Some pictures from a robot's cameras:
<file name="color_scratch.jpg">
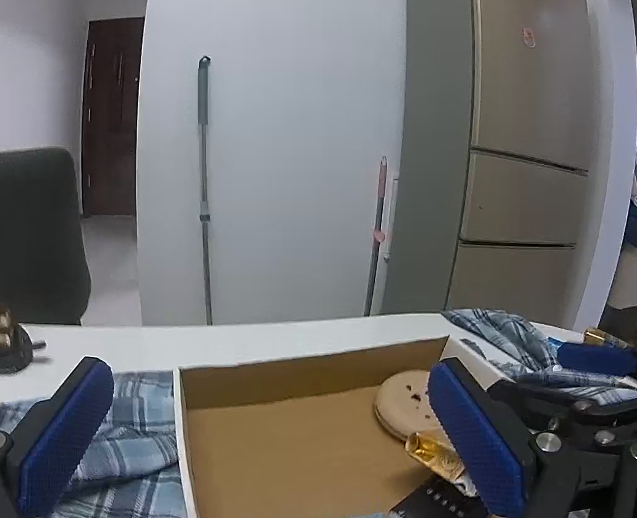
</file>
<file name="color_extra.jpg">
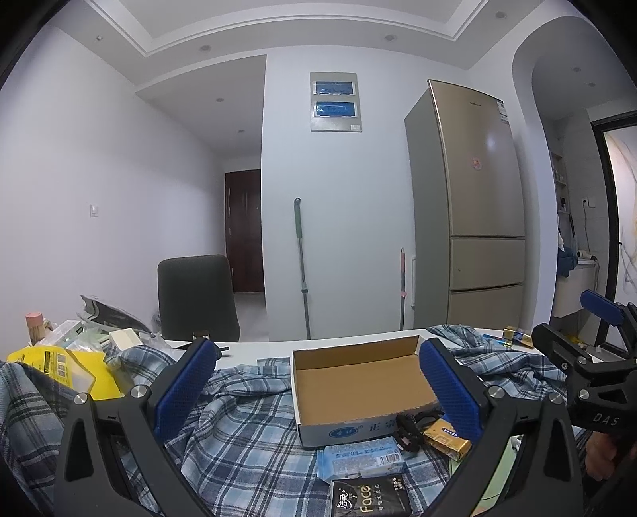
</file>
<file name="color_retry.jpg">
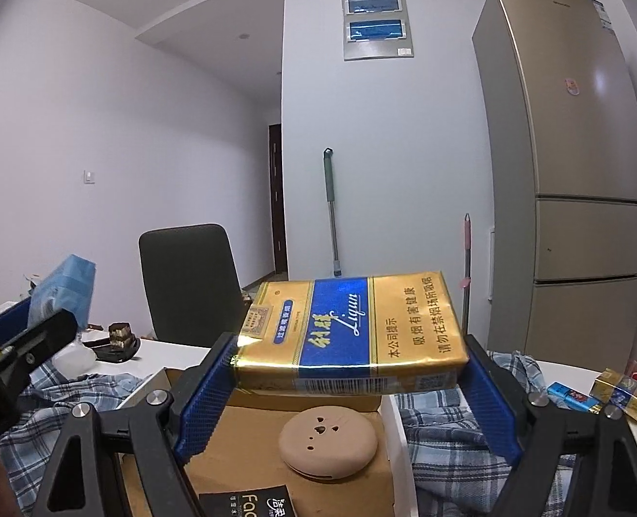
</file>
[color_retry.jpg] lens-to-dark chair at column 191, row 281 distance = 1007 millimeters
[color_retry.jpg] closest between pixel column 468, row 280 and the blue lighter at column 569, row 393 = the blue lighter at column 569, row 393
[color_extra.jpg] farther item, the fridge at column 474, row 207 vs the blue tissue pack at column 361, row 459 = the fridge
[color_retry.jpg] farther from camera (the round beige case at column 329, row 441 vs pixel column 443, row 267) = pixel column 443, row 267
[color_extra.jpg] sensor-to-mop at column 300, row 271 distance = 1479 millimeters
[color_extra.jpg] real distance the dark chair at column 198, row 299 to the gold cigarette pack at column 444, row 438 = 1057 millimeters
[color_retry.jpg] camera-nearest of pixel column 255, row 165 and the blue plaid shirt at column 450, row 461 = the blue plaid shirt at column 450, row 461
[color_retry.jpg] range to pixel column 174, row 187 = 2292 millimeters
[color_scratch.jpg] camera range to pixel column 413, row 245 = 1285 millimeters
